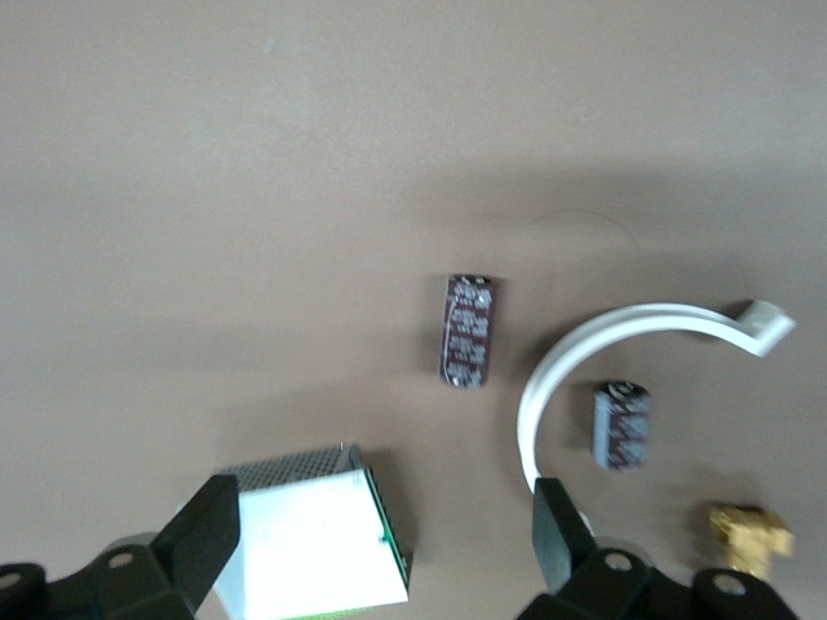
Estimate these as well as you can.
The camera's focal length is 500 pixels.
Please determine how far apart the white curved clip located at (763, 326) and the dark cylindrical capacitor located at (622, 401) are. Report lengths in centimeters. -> Around 8.5 cm
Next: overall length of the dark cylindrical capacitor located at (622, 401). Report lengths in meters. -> Around 0.052 m
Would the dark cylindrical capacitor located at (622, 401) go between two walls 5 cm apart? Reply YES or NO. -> YES
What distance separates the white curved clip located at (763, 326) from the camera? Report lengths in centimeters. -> Around 27.1 cm
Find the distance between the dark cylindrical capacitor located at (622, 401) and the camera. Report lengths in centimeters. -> Around 28.7 cm
